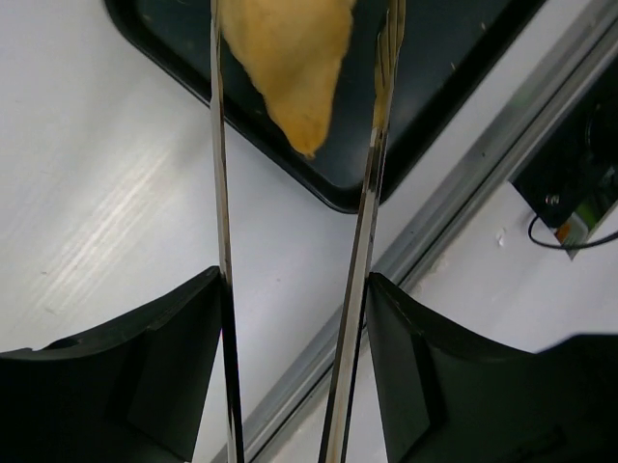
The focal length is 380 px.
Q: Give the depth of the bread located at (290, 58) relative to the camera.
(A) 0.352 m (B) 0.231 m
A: (B)
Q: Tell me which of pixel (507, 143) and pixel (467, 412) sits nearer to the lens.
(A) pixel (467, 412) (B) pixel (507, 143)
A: (A)
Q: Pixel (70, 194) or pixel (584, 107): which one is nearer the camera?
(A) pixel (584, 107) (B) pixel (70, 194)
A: (B)
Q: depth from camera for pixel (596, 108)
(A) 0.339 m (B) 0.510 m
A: (A)
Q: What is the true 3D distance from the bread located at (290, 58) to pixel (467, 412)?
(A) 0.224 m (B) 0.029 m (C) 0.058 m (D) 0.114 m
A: (A)
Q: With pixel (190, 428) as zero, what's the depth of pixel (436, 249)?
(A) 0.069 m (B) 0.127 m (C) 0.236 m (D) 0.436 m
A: (C)
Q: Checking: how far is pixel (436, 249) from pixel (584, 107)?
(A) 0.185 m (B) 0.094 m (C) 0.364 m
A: (A)
